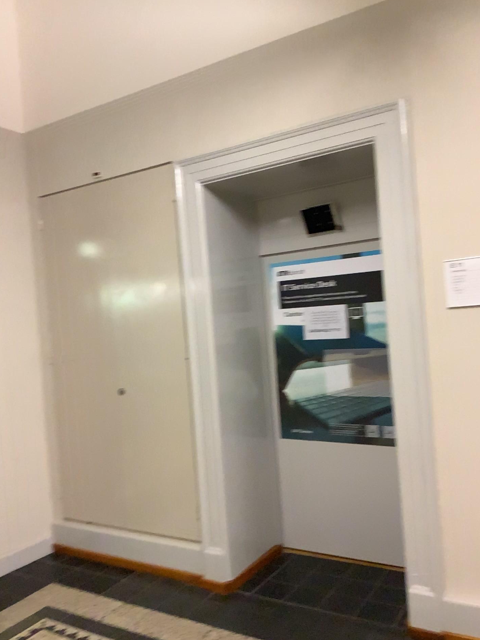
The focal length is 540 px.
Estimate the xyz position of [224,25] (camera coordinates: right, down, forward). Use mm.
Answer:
(-90, -1652, 3029)

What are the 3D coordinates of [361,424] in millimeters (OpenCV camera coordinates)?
(756, 645, 3372)

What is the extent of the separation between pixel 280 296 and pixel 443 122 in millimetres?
1519

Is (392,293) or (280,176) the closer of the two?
(392,293)

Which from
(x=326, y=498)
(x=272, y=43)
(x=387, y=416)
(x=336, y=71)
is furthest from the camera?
(x=326, y=498)

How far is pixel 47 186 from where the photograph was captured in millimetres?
3874

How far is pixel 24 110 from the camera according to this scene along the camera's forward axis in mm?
3900

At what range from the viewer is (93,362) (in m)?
3.72

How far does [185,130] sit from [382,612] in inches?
112

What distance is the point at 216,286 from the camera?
3.18 m

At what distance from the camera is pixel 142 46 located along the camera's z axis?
11.1ft

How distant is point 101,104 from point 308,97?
1.53m

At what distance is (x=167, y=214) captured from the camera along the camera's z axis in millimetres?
3315

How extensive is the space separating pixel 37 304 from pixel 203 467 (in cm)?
172

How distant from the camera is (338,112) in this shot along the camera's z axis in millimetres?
2692

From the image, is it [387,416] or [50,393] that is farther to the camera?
[50,393]

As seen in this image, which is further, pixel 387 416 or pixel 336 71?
pixel 387 416

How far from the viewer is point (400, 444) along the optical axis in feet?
8.55

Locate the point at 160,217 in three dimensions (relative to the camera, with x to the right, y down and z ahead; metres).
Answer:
(-0.49, -0.64, 3.35)

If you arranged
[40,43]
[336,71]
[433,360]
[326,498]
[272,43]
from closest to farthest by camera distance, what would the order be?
[433,360] → [336,71] → [272,43] → [326,498] → [40,43]

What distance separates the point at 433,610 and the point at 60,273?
9.96 ft

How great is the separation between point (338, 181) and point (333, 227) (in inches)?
11.3

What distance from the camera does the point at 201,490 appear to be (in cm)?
325
